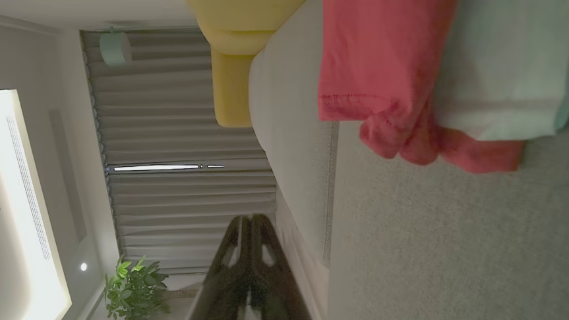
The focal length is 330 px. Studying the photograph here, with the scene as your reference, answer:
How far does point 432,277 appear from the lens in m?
0.197

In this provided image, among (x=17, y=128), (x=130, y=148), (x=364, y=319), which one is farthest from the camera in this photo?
(x=130, y=148)

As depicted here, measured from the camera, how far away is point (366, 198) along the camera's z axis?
29.8 cm

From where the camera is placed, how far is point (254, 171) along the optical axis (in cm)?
382.7

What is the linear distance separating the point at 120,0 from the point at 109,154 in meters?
1.940

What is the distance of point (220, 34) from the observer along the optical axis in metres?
1.620

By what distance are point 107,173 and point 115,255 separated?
106.3 centimetres

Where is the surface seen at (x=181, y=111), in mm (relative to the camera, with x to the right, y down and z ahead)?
(-1124, -526, 3540)

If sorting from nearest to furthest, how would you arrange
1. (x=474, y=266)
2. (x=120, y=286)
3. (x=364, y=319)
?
(x=474, y=266) → (x=364, y=319) → (x=120, y=286)

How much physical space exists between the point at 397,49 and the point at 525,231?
92 mm

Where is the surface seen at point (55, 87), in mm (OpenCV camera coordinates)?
(-2299, -741, 3112)

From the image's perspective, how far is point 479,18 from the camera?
5.36 inches

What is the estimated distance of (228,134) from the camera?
3.680 m

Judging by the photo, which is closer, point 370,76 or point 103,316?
point 370,76

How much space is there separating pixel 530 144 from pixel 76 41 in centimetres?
390.7

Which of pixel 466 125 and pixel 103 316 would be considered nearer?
pixel 466 125

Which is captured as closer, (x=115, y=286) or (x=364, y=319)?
(x=364, y=319)

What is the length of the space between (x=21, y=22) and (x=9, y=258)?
6.501 feet

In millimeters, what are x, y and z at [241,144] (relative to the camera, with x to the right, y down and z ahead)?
(-491, -178, 3728)

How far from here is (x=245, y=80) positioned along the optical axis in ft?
8.929

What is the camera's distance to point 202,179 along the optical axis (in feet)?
12.348

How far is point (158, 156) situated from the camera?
11.892 feet

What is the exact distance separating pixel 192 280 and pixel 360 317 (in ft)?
13.247
